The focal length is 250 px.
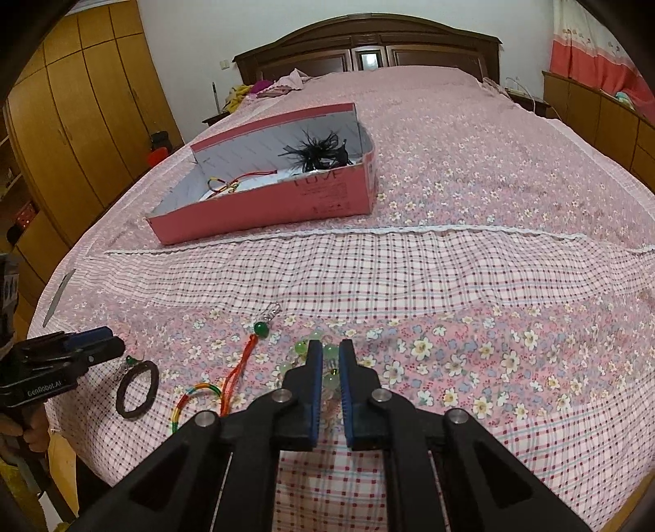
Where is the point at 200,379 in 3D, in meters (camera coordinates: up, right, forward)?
(-0.065, -0.085, 0.145)

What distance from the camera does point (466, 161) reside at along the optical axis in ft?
0.86

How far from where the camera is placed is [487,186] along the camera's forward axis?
22.6 centimetres

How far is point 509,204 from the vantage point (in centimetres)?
20.3

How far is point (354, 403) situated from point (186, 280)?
0.21 m

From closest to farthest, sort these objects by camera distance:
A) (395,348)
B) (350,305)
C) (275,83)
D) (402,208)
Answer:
(395,348) < (350,305) < (402,208) < (275,83)

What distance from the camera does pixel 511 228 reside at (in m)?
0.18

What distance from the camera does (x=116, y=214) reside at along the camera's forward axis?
0.50 meters

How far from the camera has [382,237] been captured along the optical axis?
0.679 ft

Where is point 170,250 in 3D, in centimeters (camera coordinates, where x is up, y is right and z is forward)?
(4.2, -20.2, 27.4)

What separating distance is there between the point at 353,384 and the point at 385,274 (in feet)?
0.35

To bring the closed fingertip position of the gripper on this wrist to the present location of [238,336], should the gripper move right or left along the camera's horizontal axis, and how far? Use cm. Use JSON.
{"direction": "left", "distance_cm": 6.7}

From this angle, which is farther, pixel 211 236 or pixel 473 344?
pixel 211 236

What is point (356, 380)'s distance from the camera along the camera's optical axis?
3.36 inches

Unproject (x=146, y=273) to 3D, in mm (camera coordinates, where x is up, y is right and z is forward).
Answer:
(12, -226, 254)

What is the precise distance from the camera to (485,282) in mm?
147

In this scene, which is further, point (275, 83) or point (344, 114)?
point (275, 83)

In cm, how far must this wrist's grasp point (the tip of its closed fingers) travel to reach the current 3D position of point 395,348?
3.6

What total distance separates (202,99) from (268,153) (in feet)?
7.49

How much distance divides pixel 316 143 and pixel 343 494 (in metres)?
0.38

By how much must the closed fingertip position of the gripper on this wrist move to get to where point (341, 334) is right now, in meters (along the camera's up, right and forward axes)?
(0.005, 0.007, 0.022)

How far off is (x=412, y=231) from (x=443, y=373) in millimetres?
128

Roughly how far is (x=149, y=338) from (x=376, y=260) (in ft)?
0.69

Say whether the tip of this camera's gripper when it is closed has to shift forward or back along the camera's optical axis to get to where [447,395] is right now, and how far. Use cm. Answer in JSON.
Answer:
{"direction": "back", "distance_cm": 2.3}

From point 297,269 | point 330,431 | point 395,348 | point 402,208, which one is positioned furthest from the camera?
point 402,208

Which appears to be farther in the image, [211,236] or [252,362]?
[211,236]

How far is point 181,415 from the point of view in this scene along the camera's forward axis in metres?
0.13
